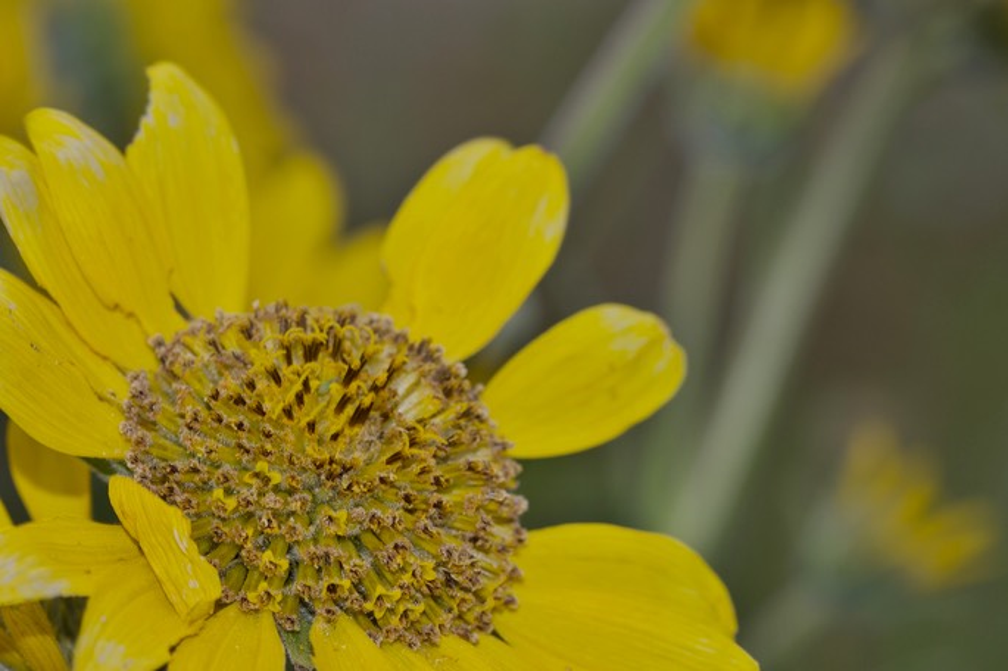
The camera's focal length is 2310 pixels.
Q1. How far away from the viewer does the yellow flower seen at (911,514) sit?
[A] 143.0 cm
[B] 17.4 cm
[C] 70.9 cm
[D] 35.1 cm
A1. [B] 17.4 cm

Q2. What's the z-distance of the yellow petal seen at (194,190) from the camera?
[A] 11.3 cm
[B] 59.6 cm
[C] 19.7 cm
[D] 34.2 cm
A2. [A] 11.3 cm

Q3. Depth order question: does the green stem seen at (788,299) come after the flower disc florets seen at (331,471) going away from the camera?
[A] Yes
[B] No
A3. [A] Yes

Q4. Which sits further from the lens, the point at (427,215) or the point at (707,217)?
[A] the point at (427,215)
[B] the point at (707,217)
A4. [B] the point at (707,217)

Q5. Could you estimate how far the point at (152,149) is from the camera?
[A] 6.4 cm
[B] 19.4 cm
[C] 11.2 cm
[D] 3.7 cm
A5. [C] 11.2 cm

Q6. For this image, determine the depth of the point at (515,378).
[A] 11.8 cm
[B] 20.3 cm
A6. [A] 11.8 cm

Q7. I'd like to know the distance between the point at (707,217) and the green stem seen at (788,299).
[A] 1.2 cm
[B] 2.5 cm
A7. [A] 1.2 cm

